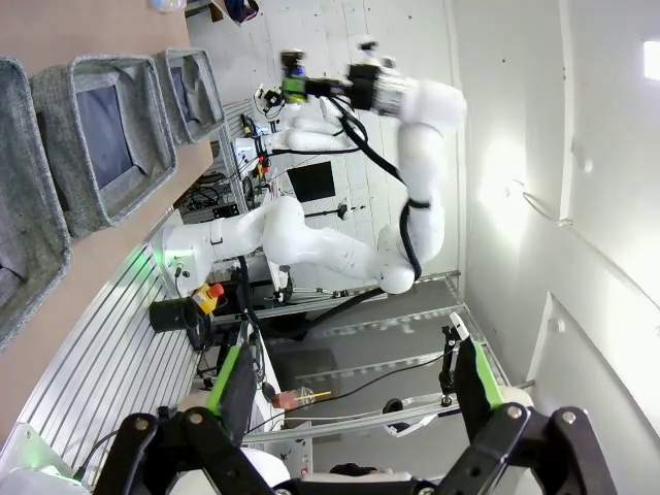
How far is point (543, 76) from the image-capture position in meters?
2.010

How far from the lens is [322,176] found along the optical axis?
300.9cm

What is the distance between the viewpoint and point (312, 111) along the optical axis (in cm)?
231.5

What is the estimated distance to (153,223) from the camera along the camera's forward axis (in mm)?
668

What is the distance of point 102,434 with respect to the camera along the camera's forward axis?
544mm

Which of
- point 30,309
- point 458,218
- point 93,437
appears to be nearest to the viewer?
point 30,309

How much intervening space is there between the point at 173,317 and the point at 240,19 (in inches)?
91.74

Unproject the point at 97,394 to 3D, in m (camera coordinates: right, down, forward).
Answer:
(-0.446, 0.265, 0.569)

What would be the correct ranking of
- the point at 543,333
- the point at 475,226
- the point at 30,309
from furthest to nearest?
1. the point at 475,226
2. the point at 543,333
3. the point at 30,309

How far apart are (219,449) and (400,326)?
3.794m

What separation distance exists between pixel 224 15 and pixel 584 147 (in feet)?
10.570

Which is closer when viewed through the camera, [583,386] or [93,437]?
[93,437]

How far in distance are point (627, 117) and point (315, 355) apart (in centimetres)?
318.3

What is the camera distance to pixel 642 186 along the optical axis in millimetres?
1362

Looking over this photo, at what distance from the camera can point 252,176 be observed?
2182mm

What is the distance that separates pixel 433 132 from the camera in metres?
0.696

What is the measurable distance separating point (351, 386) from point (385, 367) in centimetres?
35.9

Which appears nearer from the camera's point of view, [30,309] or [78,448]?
[30,309]

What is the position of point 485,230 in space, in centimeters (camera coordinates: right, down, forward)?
(145.2, -22.4, 342.7)

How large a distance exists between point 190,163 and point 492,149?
2.833 meters

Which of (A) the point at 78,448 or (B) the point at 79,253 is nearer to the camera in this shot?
(B) the point at 79,253

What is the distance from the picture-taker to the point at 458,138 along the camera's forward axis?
11.774 feet

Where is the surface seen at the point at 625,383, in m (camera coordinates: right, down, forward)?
(1.614, 0.720, 1.539)
